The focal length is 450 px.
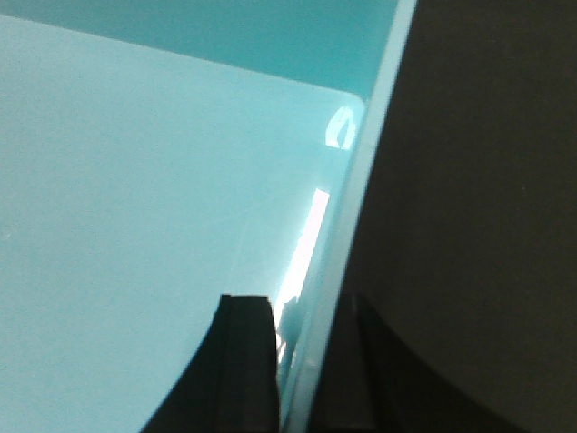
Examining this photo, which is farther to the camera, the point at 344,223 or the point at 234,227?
the point at 234,227

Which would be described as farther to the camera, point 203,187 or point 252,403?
point 203,187

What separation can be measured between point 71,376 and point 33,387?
0.016 m

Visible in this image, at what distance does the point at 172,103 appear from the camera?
21.0 cm

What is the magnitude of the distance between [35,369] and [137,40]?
15.4 centimetres

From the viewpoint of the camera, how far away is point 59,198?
0.666 feet

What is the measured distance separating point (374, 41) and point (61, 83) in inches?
5.78

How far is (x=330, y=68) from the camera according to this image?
211mm

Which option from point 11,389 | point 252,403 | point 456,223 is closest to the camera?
point 252,403

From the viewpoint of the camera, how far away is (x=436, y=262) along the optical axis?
395 mm

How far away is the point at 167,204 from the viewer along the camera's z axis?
201 millimetres

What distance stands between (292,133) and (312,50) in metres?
0.039

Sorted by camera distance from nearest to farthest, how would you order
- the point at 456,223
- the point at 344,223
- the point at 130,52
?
the point at 344,223
the point at 130,52
the point at 456,223

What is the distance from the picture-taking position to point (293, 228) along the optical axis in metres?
0.209

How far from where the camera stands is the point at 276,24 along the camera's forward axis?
197 millimetres

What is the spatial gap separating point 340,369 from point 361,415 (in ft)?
0.033

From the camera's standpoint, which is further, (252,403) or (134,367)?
(134,367)

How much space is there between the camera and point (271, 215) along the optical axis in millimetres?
207

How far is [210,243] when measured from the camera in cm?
20.1

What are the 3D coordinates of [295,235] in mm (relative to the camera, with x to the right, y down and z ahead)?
(3, 9, 209)

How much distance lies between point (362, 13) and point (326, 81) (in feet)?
0.148

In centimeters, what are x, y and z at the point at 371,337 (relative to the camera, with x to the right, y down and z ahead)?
(1.7, 2.4, 9.1)

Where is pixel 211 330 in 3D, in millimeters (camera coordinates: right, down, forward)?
(-17, 24, 97)
